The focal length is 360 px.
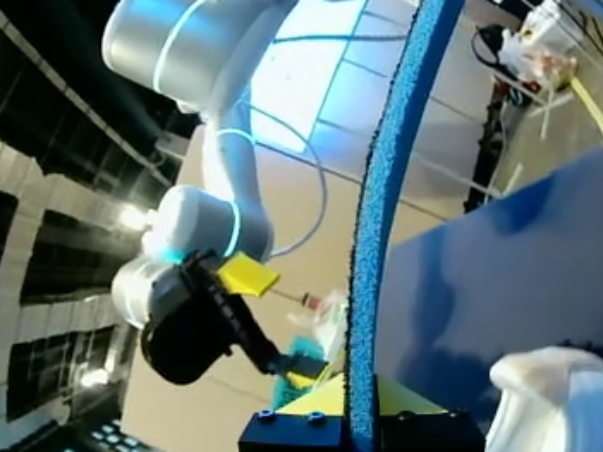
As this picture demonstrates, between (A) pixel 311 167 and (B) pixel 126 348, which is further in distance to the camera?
(B) pixel 126 348

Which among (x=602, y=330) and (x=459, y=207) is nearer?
(x=602, y=330)

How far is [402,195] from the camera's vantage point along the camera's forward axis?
2.200 m

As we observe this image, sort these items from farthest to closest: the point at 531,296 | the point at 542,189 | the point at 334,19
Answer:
the point at 334,19
the point at 542,189
the point at 531,296

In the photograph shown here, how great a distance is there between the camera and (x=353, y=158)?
219.2cm

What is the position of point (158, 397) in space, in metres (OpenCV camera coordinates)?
(-1.078, 1.209, 2.282)

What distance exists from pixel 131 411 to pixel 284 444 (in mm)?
2902

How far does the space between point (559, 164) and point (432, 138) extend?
991 millimetres

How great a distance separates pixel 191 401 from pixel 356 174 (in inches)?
75.42

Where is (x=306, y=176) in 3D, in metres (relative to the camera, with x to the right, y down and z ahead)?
(0.028, -0.302, 2.198)

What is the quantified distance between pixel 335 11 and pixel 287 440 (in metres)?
1.950

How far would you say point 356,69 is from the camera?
2.298 metres

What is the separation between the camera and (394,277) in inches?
34.91

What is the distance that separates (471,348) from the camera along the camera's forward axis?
0.411 m

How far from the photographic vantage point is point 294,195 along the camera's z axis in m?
2.209

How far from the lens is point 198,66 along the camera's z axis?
335mm

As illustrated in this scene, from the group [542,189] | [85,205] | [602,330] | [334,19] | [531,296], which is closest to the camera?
[602,330]

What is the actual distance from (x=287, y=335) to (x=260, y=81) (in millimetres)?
1514

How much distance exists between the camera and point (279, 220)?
2222 millimetres

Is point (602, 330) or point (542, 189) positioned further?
point (542, 189)

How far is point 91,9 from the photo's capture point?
10.405ft

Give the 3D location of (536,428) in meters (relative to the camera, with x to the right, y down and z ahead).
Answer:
(0.158, 0.144, 0.185)

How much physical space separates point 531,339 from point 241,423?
2.433 metres
